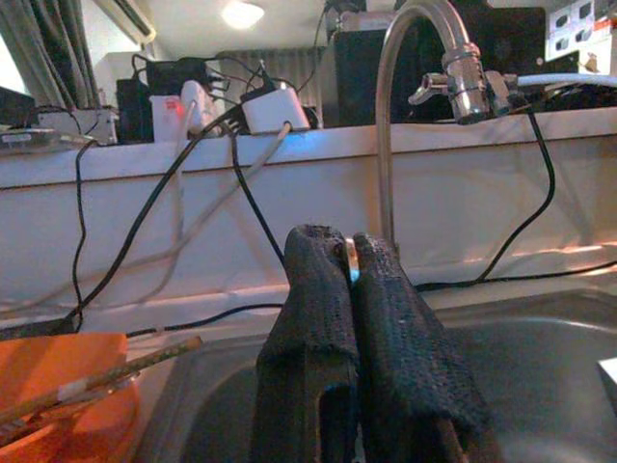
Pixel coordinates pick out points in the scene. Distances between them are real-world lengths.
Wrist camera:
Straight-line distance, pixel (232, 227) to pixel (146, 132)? Approx. 17.5 cm.
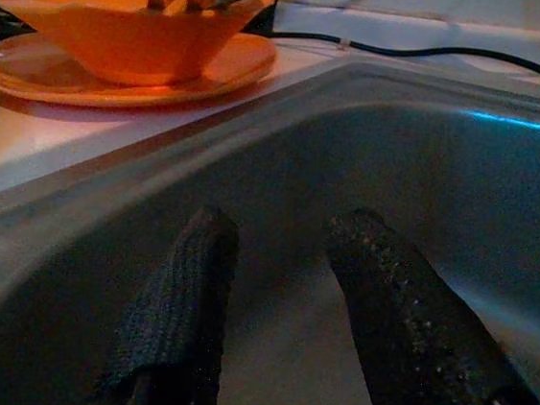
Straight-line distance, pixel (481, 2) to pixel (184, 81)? Approx. 26.5 cm.
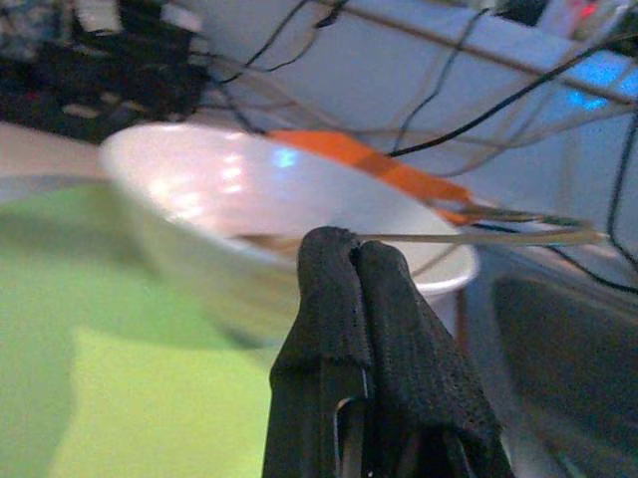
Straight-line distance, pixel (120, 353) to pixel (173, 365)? Approx. 2.1 cm.
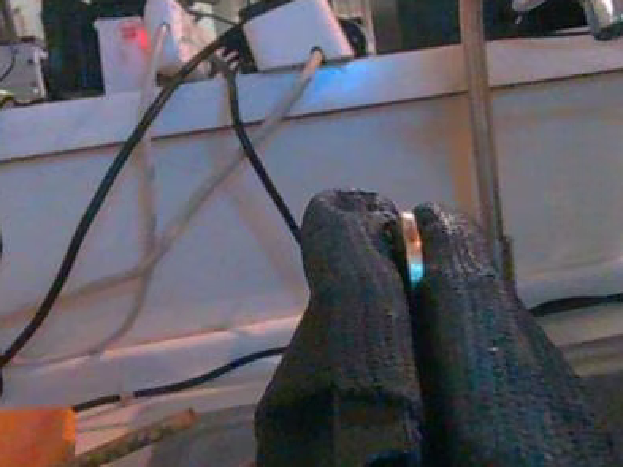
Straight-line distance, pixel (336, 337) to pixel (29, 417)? Approx. 36.1 cm.
